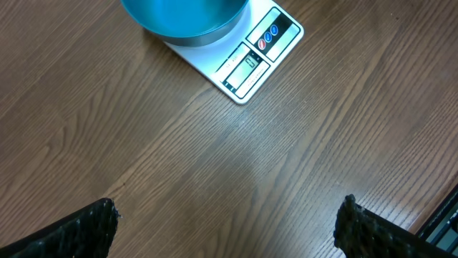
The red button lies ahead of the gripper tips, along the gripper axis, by 29 centimetres.
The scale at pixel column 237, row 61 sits 28 centimetres from the gripper's fingertips.
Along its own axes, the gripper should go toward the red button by 5 centimetres right and 4 centimetres up.
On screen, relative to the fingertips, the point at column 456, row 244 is lower.
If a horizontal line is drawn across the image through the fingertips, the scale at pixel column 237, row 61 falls above it.
